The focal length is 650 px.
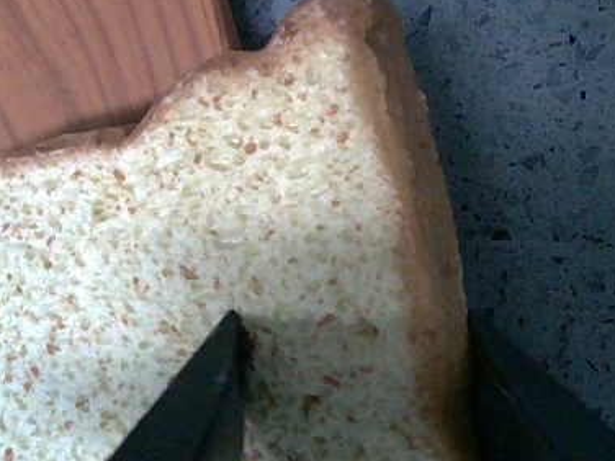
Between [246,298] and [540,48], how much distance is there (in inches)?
2.53

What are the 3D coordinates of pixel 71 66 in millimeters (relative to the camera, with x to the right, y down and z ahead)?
(-50, -35, 134)

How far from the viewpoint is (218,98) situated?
90 mm

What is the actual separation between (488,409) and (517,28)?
0.06 metres

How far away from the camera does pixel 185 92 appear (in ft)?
0.30

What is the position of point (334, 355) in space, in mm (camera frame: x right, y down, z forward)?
(4, 17, 89)

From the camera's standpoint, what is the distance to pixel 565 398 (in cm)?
8.1

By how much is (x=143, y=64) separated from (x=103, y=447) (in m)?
0.07

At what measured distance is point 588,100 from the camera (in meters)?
0.11

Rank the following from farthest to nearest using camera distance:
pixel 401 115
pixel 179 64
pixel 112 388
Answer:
pixel 179 64
pixel 112 388
pixel 401 115

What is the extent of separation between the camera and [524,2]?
0.11 meters

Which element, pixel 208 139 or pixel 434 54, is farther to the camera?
pixel 434 54

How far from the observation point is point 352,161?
0.08 metres

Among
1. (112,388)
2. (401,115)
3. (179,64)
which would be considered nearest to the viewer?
(401,115)

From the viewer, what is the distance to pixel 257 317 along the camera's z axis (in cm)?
9.3

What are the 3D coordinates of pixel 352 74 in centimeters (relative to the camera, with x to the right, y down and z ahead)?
(0.6, -2.0, 8.2)

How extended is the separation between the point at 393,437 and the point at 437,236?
0.03 m

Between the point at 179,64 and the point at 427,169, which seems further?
the point at 179,64

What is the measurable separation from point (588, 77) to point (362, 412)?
6.5cm

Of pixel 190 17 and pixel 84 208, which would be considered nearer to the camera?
pixel 84 208

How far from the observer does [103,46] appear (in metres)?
0.13

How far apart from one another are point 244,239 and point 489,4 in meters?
0.06

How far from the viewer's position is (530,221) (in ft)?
0.37
